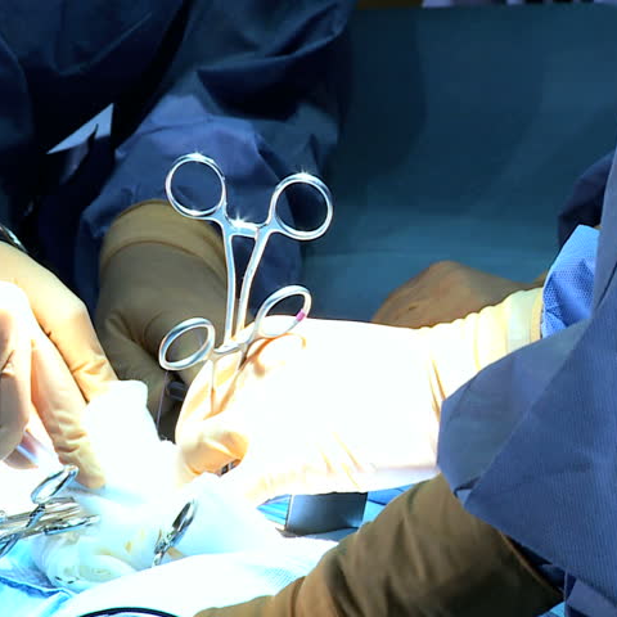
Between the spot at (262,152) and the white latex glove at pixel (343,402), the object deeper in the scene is the spot at (262,152).
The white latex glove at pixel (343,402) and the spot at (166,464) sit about 9.9 centimeters from each other.
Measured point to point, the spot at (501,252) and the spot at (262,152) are 20.6 centimeters apart.
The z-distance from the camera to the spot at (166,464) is 77.6 centimeters.
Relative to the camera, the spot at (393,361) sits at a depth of 79.8 centimeters.
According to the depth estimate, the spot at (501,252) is 107.9 centimeters from the camera.
